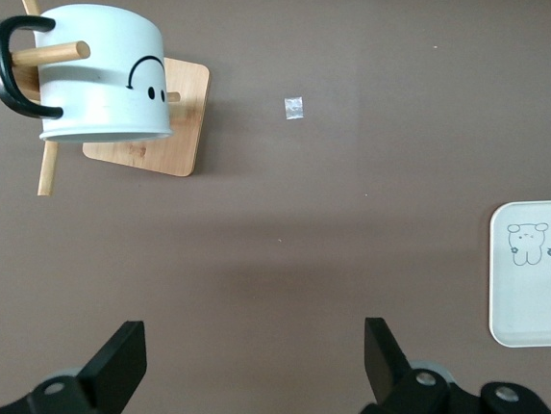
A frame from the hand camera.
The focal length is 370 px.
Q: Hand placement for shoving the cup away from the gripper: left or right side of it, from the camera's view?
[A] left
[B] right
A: [B]
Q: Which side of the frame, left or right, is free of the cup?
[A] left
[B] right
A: [B]
